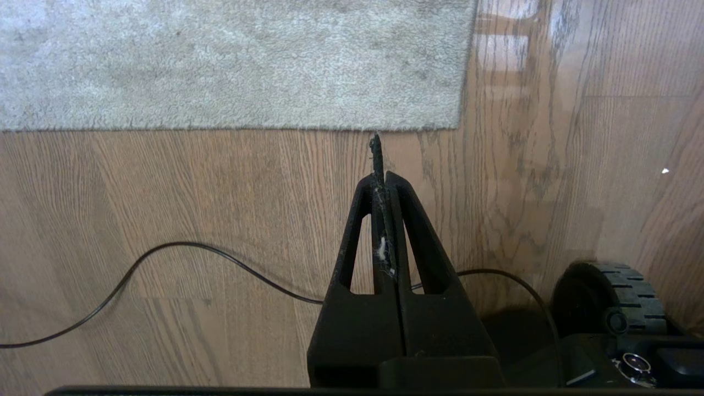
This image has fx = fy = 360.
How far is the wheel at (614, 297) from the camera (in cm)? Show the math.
Real size: about 13.5 cm
Opposite edges: (552, 299), (656, 297)
Apparent size = sqrt((656 - 552)^2 + (299 - 297)^2) = 104 px
Distance from the camera = focal length * real size / apparent size = 360 * 13.5 / 104 = 46.7 cm
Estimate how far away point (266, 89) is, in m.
0.429
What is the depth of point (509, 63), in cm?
42.1
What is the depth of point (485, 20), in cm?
40.3
